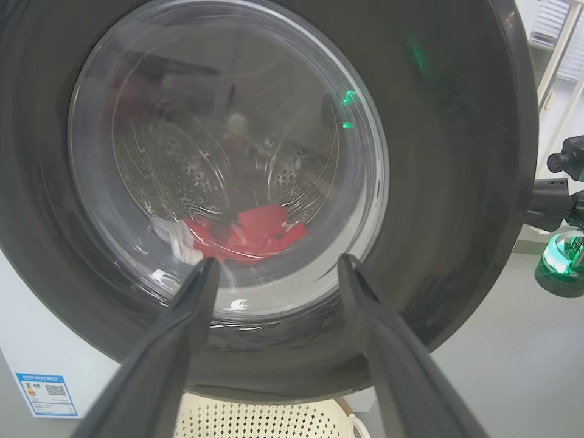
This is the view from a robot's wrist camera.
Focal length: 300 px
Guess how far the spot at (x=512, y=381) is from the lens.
71.2 centimetres
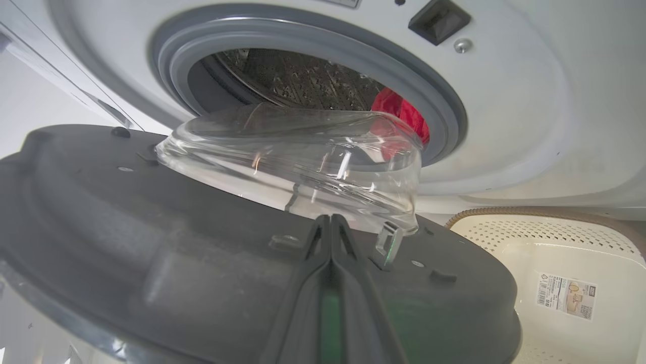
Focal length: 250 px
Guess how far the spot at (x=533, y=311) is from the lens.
38.6 centimetres
